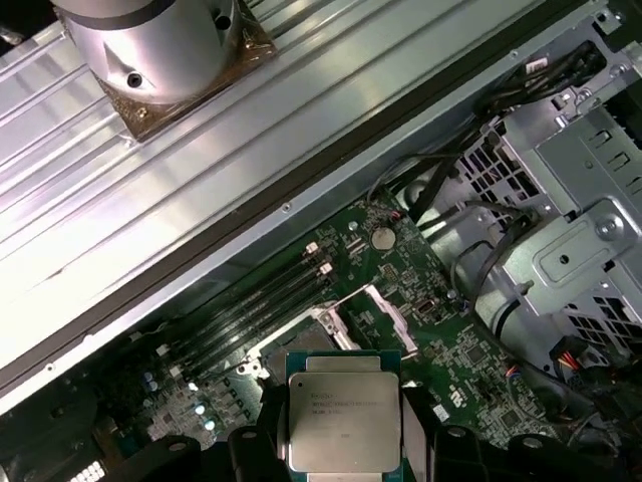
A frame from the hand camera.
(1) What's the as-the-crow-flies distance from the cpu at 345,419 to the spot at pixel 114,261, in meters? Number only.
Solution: 0.31
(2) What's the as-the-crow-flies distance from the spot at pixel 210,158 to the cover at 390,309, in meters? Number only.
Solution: 0.22
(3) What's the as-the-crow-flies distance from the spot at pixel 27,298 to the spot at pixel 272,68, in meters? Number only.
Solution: 0.32
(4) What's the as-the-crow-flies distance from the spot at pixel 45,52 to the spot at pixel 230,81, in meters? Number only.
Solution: 0.19
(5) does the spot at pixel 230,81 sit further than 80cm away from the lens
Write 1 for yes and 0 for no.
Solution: 0
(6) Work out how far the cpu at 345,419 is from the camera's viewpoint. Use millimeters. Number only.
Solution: 146
